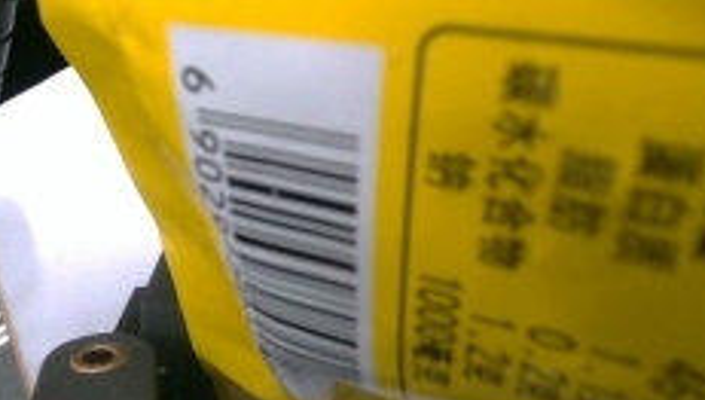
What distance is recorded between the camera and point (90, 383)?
0.07 metres

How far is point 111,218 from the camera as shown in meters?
0.29

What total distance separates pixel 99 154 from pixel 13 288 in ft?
0.27

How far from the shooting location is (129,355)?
7.5 centimetres

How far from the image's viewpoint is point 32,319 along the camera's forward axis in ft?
0.86

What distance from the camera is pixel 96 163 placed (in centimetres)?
32.3

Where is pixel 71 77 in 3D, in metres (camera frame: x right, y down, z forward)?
(-0.169, -0.074, 0.388)

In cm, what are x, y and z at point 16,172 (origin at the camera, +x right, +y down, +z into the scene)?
(-17.7, -1.5, 33.5)

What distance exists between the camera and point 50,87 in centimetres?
38.7

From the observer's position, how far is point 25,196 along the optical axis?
320 millimetres

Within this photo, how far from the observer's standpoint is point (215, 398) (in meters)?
0.08

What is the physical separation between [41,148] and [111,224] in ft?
0.29

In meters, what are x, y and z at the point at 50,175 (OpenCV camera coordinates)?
(-0.154, -0.013, 0.327)

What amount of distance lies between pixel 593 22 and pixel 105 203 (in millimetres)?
291

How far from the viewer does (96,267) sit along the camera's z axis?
274 mm
